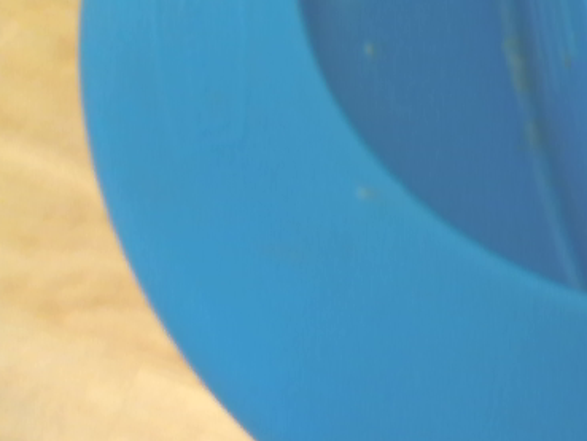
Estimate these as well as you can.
Range to the spot at pixel (53, 48)?
1) 0.924 m 2) 0.597 m 3) 0.385 m
-> 3
What is the distance between the camera and the spot at pixel (66, 331)?
1) 0.368 m 2) 0.756 m 3) 0.179 m
-> 1
how far away is the spot at pixel (61, 142) from the camera in this shot
1) 3.445 m 2) 0.380 m 3) 1.652 m 4) 0.792 m
-> 2
Measure how far the spot at pixel (61, 142) and the spot at pixel (77, 263) are from each other.
1) 0.025 m 2) 0.047 m
-> 2
